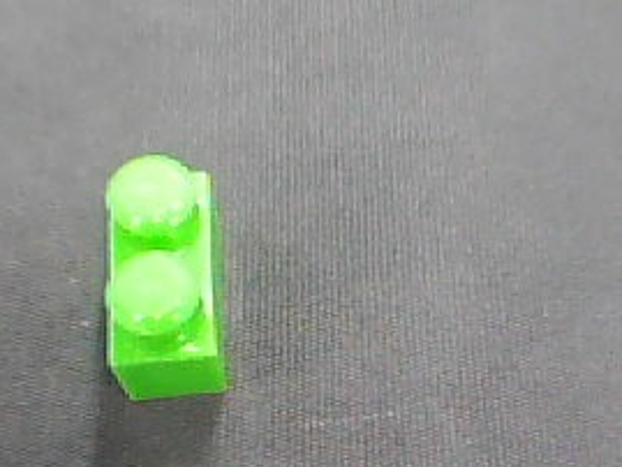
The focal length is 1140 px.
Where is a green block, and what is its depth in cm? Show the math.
Position in the image: (163, 294)
Edge pixels: (158, 155), (167, 395)
Size in pixels = sqrt((167 - 158)^2 + (395 - 155)^2) = 240 px
Real size: about 7.4 cm
Distance = focal length * real size / size in pixels = 1140 * 7.4 / 240 = 35.1 cm
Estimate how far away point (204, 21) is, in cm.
41.9
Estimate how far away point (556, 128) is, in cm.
40.5
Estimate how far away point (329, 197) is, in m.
0.39
